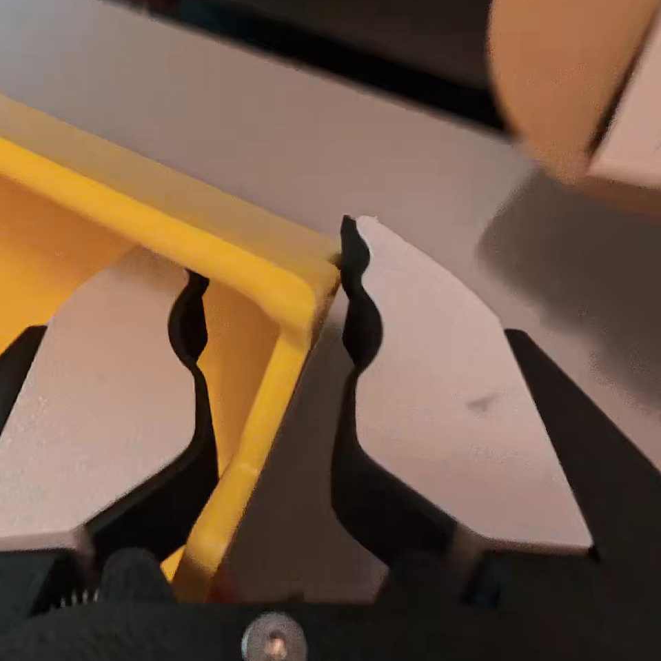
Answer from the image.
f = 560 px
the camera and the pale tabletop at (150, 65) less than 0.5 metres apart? Yes.
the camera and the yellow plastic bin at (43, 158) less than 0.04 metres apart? No.
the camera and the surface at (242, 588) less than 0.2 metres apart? No.
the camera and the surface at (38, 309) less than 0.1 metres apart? No.
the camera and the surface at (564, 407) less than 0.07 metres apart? No.
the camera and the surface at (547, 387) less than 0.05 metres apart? No.
